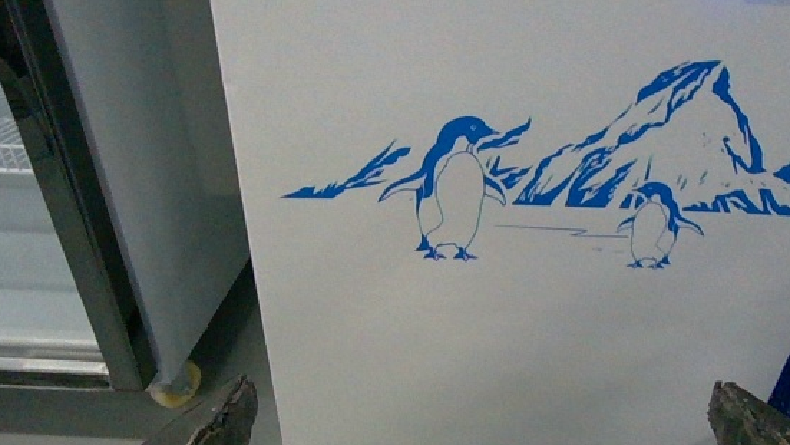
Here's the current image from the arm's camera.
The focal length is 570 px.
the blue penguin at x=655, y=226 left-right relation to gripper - Right.
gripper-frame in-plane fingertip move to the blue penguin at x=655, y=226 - Right 17.0 centimeters; down 12.1 centimeters.
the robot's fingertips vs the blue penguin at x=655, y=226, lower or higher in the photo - Lower.
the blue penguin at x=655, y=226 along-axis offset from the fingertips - 33.4 centimeters.
